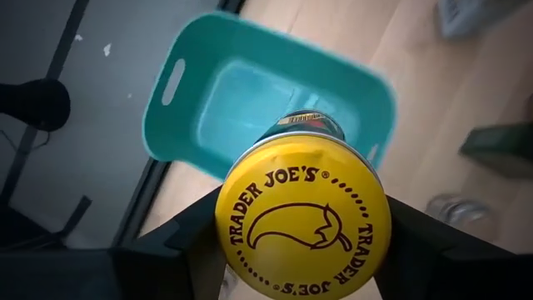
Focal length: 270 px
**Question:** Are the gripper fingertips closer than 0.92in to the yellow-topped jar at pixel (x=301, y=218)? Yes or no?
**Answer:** No.

